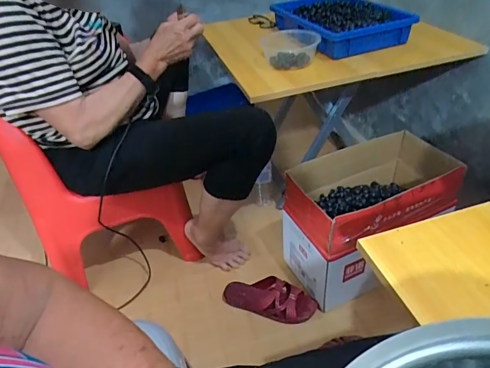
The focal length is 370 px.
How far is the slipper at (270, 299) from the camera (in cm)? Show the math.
Edges: (228, 283), (315, 312)
True size parallel to the image plane ≈ 23.7 cm
Apparent size = √((315 - 228)² + (312 - 283)²) = 92 px
Distance = focal length · true size / apparent size = 370 · 23.7 / 92 = 95.3 cm
